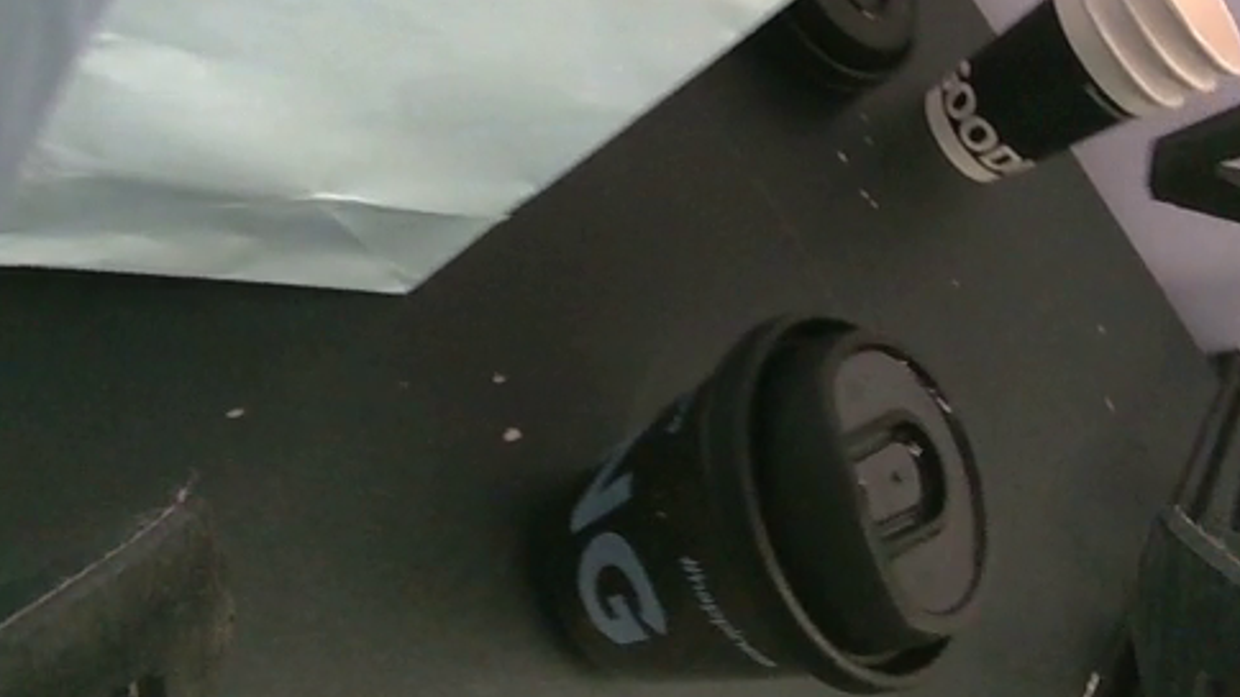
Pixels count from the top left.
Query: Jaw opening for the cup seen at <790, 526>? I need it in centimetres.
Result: around 10.3 cm
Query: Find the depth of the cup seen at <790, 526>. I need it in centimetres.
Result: around 21.0 cm
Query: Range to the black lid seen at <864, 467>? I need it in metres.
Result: around 0.222 m
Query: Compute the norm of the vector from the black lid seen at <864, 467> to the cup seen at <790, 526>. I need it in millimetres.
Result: around 23 mm
